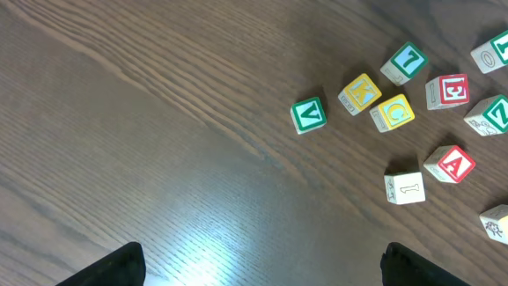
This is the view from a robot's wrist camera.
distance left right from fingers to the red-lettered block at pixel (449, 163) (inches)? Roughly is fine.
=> 8 in to the right
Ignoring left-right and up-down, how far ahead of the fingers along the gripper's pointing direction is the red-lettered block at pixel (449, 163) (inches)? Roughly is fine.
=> 8 in
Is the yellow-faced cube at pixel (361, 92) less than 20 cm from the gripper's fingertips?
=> no
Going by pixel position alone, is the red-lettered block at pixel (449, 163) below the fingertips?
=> no
